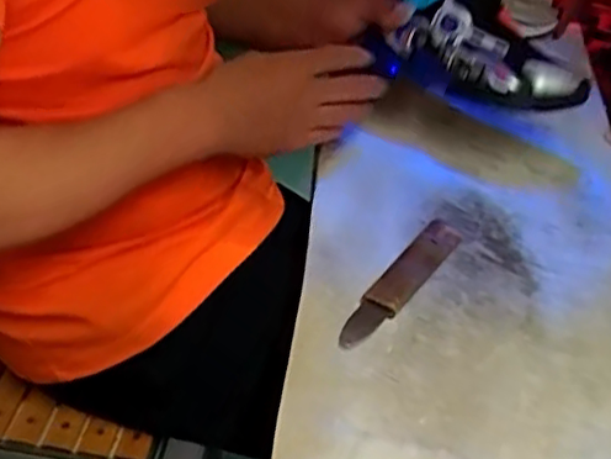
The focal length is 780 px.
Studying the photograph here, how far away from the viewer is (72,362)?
70.4cm

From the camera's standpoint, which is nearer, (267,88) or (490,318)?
(490,318)

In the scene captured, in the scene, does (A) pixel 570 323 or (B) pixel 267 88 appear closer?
(A) pixel 570 323

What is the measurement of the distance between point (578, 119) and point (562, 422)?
328mm

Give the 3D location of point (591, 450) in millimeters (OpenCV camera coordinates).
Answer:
(182, 141, 499)

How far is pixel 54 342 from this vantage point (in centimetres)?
69.4

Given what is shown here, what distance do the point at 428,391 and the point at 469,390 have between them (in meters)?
0.030

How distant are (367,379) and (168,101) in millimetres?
283

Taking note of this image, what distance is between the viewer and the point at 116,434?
2.537 ft

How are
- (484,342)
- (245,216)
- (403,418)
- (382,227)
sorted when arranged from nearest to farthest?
1. (403,418)
2. (484,342)
3. (382,227)
4. (245,216)

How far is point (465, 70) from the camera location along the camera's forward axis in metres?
0.701

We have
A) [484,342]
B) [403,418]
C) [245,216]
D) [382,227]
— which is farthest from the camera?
[245,216]

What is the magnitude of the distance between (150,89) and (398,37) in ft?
0.757

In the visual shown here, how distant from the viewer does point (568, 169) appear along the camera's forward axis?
74.6 cm

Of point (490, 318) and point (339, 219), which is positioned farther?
point (339, 219)

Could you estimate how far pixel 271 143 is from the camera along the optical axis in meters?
0.689

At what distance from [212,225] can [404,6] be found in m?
0.265

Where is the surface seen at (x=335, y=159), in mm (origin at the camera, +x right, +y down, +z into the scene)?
(28, -65, 732)

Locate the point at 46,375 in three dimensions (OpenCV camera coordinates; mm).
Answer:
(-241, 136, 728)

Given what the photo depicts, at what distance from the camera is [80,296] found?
678 mm

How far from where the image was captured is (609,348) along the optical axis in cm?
57.5

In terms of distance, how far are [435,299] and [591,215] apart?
0.219 m

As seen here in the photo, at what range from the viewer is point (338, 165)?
0.724 metres
